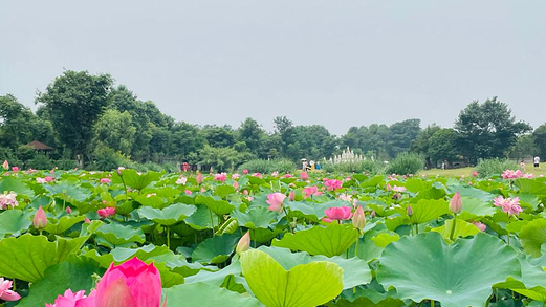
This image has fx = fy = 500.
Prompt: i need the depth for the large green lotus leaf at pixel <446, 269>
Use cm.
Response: roughly 178.5 cm

